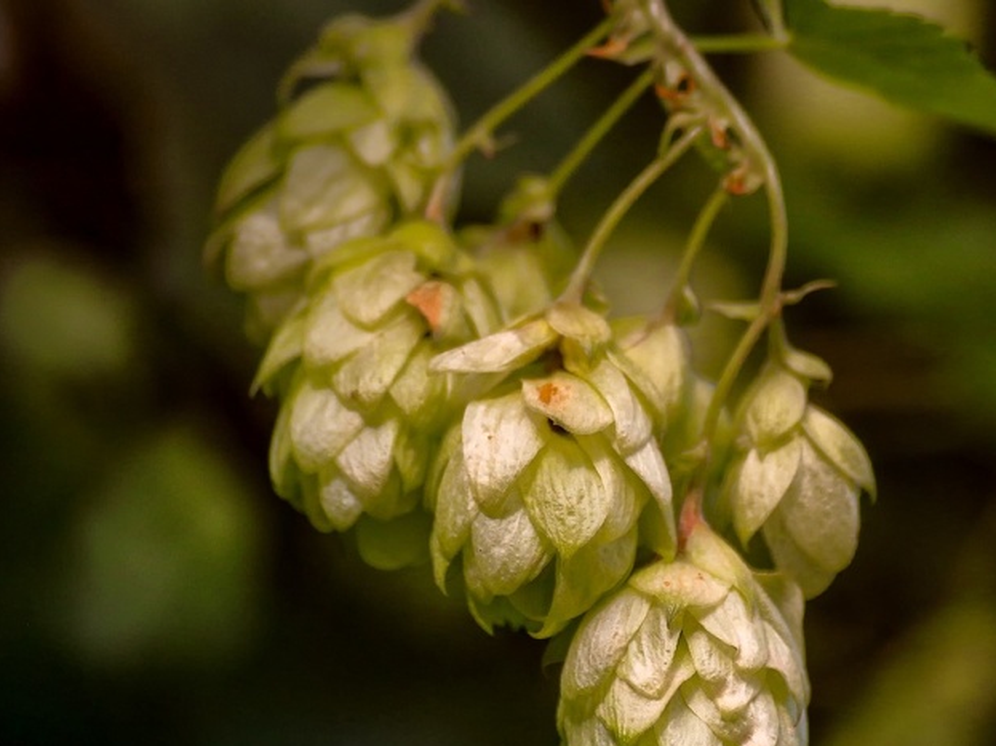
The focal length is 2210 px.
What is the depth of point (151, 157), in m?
0.29
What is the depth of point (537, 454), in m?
0.19
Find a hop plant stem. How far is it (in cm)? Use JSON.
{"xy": [517, 103], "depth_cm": 21.9}
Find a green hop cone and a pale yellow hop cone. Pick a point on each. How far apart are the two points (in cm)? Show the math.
Green hop cone: pixel (685, 730), depth ≈ 19.6 cm
Pale yellow hop cone: pixel (371, 388), depth ≈ 20.1 cm
Gap across the image ≈ 4.2 cm
Depth gap = 20.1 - 19.6 = 0.5 cm
Distance = sqrt(gap across the image^2 + depth gap^2) = sqrt(4.2^2 + 0.5^2) = 4.2 cm
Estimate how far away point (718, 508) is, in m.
0.21
